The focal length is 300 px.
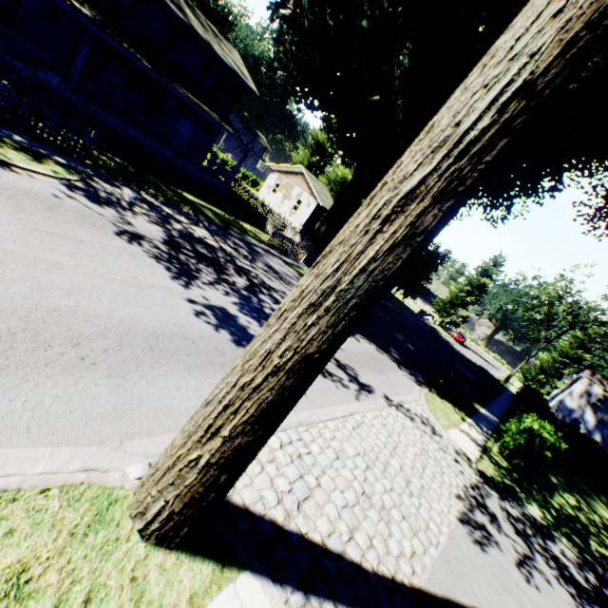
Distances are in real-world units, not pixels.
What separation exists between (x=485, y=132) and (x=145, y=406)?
5.35m

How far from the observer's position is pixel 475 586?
5.98 meters

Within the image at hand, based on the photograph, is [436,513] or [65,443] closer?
[65,443]

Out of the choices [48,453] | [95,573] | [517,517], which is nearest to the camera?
[95,573]

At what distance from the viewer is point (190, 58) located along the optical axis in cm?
2098

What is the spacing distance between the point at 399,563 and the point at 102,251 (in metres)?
9.11

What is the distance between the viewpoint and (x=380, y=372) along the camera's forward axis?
517 inches

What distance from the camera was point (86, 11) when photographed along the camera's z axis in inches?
589

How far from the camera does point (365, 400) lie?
9.85m

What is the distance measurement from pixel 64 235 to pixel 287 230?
1806 centimetres

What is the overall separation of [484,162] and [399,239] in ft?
2.67

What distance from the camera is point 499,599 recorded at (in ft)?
20.0

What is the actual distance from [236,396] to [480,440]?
14904 millimetres

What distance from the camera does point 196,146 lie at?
24703 mm

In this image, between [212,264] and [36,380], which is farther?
[212,264]

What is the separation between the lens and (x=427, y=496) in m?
7.48

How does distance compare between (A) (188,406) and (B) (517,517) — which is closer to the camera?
(A) (188,406)

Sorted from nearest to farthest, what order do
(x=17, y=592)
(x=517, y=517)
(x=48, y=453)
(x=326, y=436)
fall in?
1. (x=17, y=592)
2. (x=48, y=453)
3. (x=326, y=436)
4. (x=517, y=517)

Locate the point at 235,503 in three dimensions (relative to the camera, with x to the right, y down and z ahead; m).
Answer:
(-0.97, 2.81, 4.29)

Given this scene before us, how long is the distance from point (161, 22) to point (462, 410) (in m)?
29.2

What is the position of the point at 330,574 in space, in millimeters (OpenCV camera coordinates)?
(370, 3831, 4309)

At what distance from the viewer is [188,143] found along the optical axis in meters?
24.2

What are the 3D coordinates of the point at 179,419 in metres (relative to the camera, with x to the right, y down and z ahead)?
(-2.01, 1.86, 4.90)
